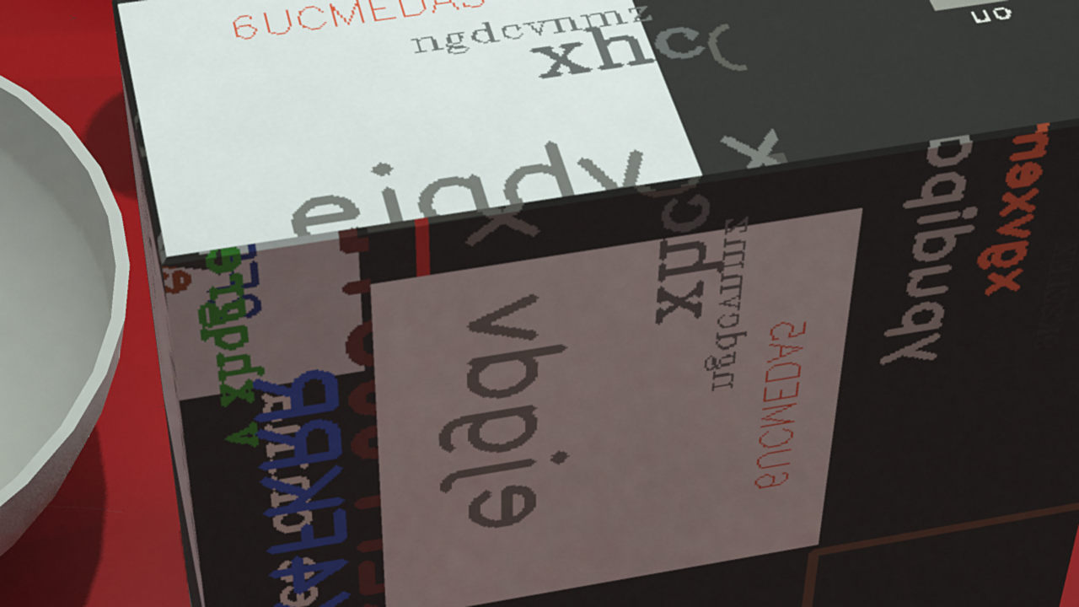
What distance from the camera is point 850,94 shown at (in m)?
0.41

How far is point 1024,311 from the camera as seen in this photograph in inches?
17.11

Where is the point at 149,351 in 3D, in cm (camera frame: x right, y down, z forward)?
(-9.5, 1.2, 66.1)

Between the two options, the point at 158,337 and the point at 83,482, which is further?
the point at 83,482

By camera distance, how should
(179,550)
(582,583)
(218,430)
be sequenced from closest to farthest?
(218,430) < (582,583) < (179,550)

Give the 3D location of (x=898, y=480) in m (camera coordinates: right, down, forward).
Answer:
(0.061, 0.030, 0.458)

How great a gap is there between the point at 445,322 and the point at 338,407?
0.02m

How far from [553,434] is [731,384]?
29 millimetres

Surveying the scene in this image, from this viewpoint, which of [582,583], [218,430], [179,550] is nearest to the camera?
[218,430]

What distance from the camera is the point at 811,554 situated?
467 millimetres

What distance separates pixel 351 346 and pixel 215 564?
5.1 cm

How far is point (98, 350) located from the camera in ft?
1.98

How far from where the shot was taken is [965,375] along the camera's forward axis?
443 millimetres

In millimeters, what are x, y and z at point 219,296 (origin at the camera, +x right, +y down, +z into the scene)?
(-46, -1, 391)

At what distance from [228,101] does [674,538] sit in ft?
0.36

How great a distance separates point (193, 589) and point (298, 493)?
76 millimetres

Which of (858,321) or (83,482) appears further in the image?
(83,482)

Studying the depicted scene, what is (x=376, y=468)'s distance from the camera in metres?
0.42

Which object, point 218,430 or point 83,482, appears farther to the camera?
point 83,482

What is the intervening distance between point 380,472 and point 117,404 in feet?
0.77

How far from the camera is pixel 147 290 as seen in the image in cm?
67.5

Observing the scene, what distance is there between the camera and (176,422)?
17.12 inches

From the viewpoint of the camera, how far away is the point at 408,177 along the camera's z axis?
396 millimetres
